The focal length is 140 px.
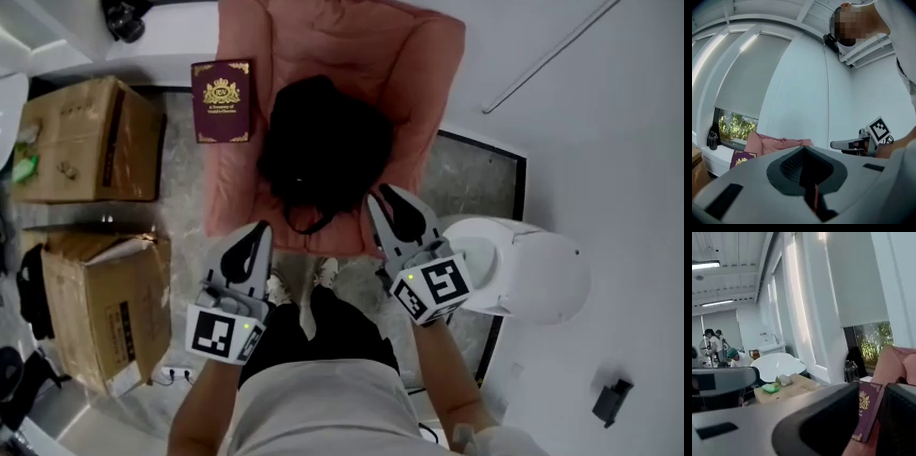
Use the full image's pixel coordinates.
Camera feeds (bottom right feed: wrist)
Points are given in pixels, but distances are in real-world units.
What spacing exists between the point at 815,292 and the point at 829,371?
772mm

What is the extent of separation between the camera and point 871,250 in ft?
2.536

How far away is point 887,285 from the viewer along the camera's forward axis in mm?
547

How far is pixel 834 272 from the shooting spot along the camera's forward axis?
1264 millimetres

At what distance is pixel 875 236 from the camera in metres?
0.521

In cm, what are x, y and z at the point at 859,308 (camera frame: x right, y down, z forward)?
(42.9, -27.8, 104.8)

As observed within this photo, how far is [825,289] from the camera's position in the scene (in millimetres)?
1339

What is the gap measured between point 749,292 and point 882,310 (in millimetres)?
5044

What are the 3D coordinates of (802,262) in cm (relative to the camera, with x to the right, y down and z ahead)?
(-9.5, -115.9, 195.3)

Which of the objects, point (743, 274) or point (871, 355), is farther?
point (743, 274)

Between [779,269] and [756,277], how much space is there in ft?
5.675

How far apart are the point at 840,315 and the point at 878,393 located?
98.9 centimetres

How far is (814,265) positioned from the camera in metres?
1.299

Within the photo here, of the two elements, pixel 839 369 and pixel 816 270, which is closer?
pixel 816 270

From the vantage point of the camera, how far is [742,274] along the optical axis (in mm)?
4211

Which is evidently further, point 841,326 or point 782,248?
point 782,248

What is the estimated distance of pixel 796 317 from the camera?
228.5 cm
